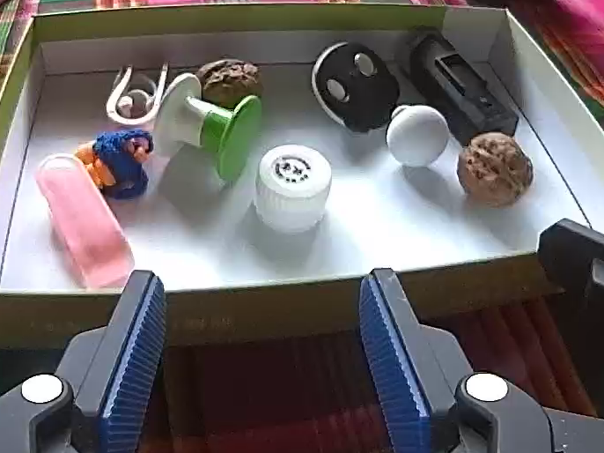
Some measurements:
Q1. Someone faces the lens and wants the pink tube. Starting from the green-and-white spool, which way should they reach, their right or left?
A1. Right

Q2. In an unaltered print of this photo, which half, left or right, should you tell a friend to check for the blue-orange toy?
A2. Left

Q3. If one sentence says the white knob is not left of centre and another says the white knob is not right of centre, which sentence is correct, the first or the second?
A3. The first

Q4. If the blue-orange toy is struck on the side facing away from the white cap at x=295, y=184, which way does it get knocked from the camera's view, right or left?
A4. Right

Q5. Seen from the camera, does reaching the white knob from its right put the hand between the green-and-white spool and the white knob?
A5. No

Q6. If this photo were placed immediately to the left of another photo, would the pink tube be closer to the join than to this photo's outer edge?
A6. No

